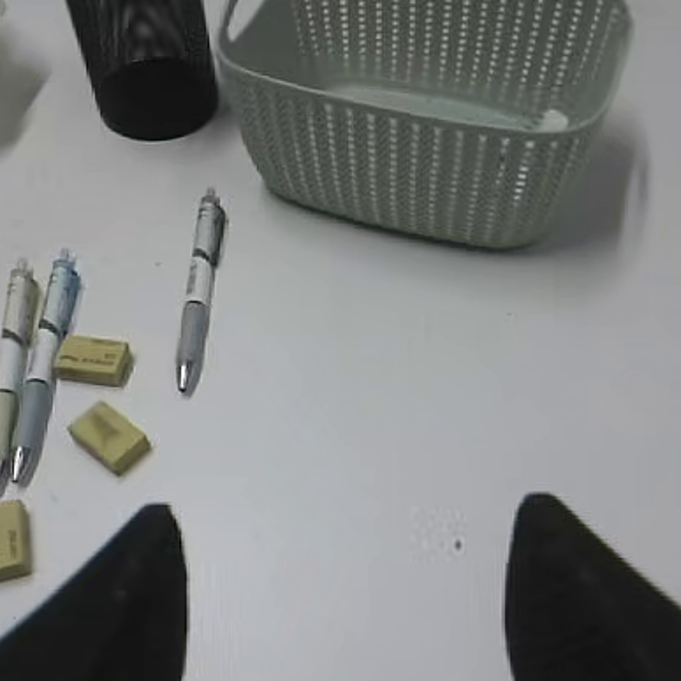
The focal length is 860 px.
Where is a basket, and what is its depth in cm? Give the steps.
Pixel: (430, 118)
Opposite edges: (240, 124), (599, 124)
Size in the image = 599 - 240 = 359 px
Actual size: about 18.1 cm
Distance = focal length * actual size / size in the image = 860 * 18.1 / 359 = 43.4 cm
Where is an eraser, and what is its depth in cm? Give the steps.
Pixel: (104, 432)
Opposite edges: (86, 414), (135, 462)
Size in the image = sqrt((135 - 86)^2 + (462 - 414)^2) = 69 px
Actual size: about 3.3 cm
Distance = focal length * actual size / size in the image = 860 * 3.3 / 69 = 41.1 cm
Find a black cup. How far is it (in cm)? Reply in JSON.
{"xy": [148, 57], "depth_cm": 48.8}
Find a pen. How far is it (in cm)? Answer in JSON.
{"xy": [62, 294], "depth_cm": 44.5}
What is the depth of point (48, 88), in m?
0.557
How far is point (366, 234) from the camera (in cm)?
48.1
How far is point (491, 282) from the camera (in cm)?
46.0
